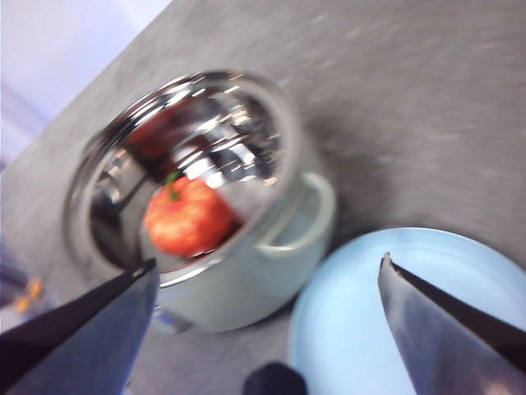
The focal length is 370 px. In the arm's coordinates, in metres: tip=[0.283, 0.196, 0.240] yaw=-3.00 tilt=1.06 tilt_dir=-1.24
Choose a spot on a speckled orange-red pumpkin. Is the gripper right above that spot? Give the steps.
Speckled orange-red pumpkin: at (187, 216)
Spot straight below the gripper: (355, 390)
Offset right in the picture ≈ -0.118 m
Offset up in the picture ≈ 0.129 m
Picture right, in the arm's axes = (cos(yaw), sin(yaw)) = (cos(-3.00), sin(-3.00)) = (-0.990, -0.141)
Picture up, in the arm's axes = (-sin(yaw), cos(yaw)) = (0.141, -0.990)
Move = offset right × picture right + offset up × picture up = -0.118 × (-0.990, -0.141) + 0.129 × (0.141, -0.990) = (0.135, -0.111) m
New position = tip + move = (0.283, 0.196) + (0.135, -0.111) = (0.418, 0.085) m
Distance to move = √(0.135² + (-0.111)²) = 0.175 m
Lined up (within 0.02 m)? 0.175 ≥ 0.02, so no
